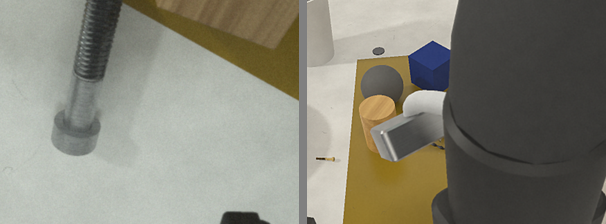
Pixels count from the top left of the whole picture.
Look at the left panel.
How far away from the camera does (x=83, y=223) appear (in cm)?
27.4

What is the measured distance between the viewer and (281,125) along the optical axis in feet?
0.778

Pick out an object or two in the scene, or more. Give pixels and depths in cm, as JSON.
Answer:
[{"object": "bolt", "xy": [89, 68], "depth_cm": 18.3}]

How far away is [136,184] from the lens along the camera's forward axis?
0.256m

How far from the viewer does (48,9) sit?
0.606 ft

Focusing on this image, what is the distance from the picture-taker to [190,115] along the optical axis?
22.8cm
